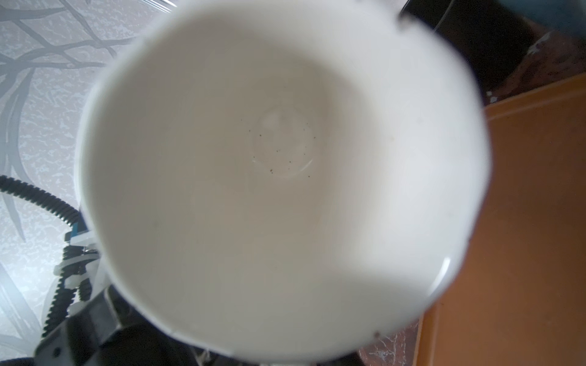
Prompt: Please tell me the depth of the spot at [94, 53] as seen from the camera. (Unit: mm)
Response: 530

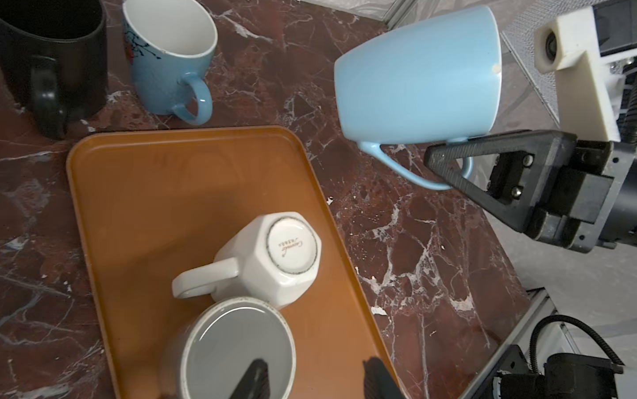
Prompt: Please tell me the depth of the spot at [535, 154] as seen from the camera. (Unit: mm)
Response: 201

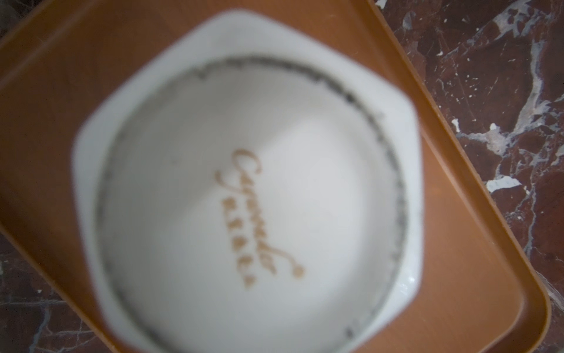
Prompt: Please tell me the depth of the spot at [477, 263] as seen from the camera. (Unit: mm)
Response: 156

